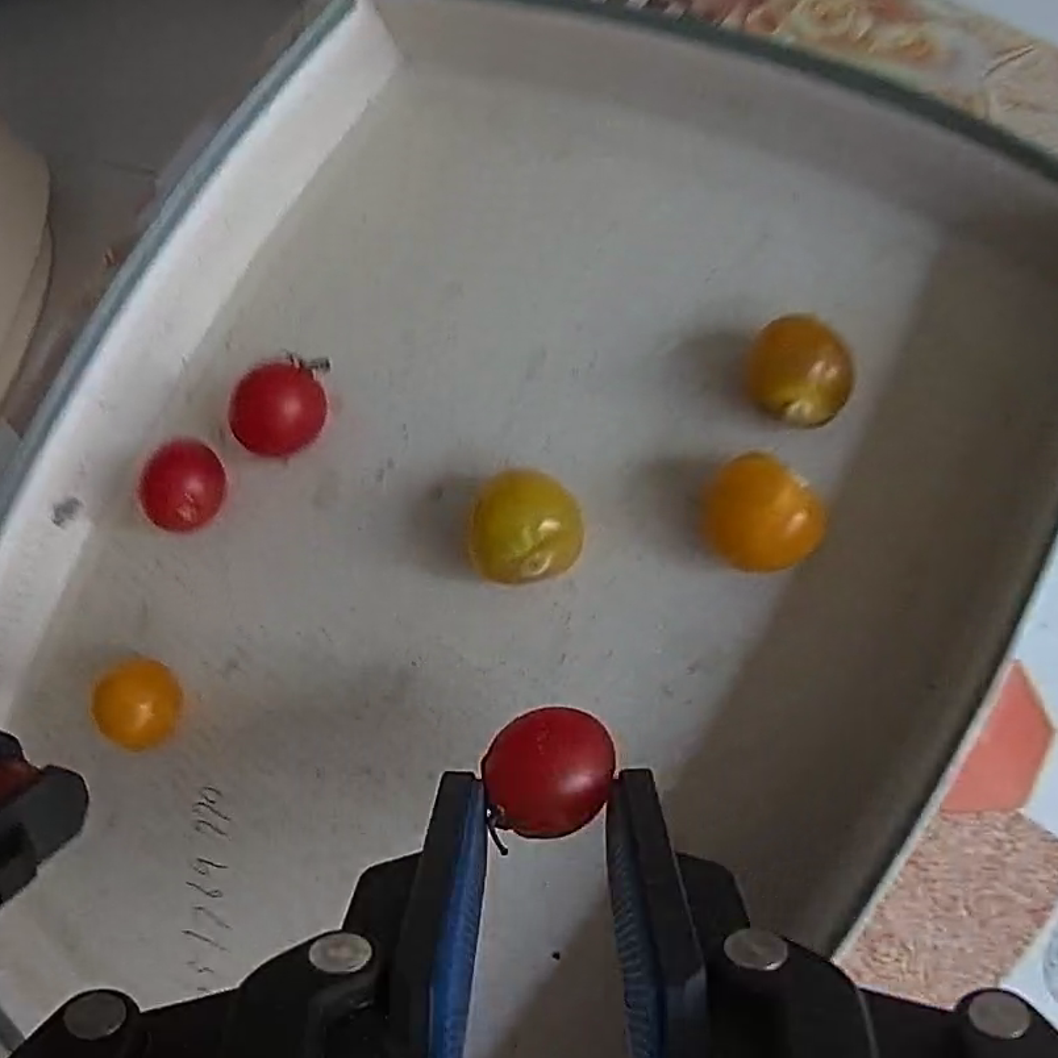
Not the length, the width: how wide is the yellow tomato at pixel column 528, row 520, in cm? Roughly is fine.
Looks like 2 cm.
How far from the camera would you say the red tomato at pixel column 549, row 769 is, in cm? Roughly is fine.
Depth: 11 cm.
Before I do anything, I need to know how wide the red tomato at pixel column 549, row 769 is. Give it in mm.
Maybe 19 mm.
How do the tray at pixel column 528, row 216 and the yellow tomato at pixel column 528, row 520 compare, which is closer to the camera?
Closer: the yellow tomato
